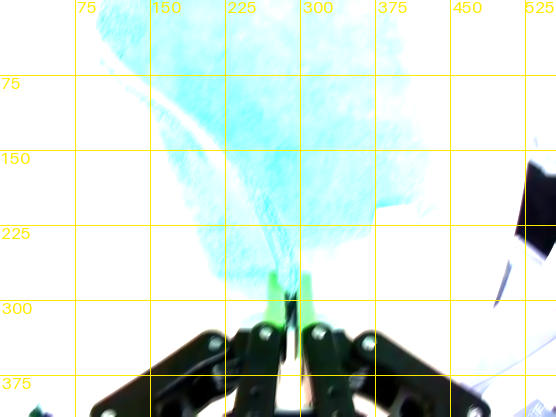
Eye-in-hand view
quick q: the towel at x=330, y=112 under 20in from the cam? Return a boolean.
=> true
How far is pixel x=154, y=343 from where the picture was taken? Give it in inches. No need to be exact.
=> 10in
